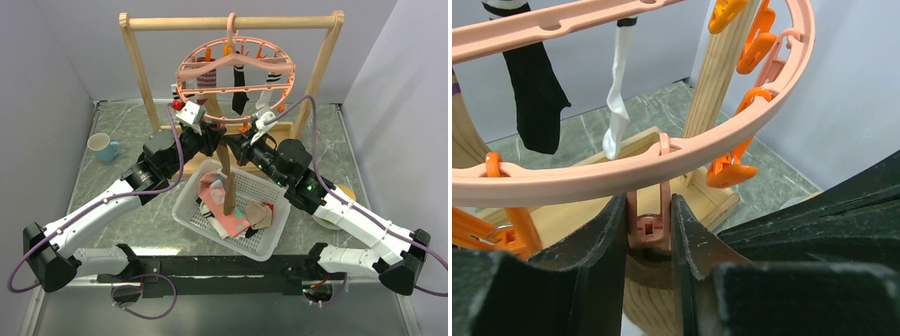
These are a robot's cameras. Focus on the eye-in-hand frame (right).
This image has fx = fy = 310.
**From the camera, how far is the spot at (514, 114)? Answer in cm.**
61.7 centimetres

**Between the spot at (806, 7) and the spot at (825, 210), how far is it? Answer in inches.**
5.9 inches

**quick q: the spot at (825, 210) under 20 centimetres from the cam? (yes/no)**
yes

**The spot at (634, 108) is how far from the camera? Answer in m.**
0.764 metres

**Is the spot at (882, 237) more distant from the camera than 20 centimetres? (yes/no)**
no

